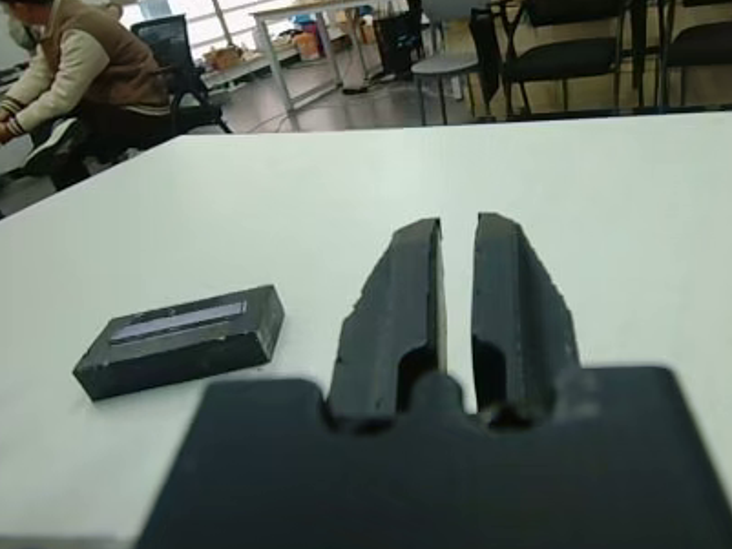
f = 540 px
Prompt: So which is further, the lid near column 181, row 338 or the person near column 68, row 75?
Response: the person

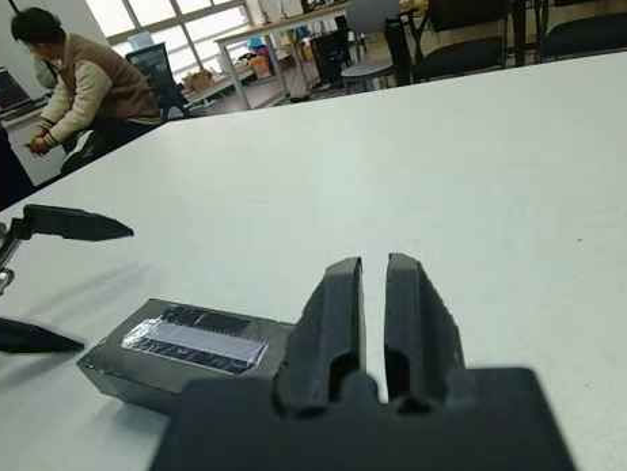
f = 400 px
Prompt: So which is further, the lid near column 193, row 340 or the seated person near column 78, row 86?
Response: the seated person

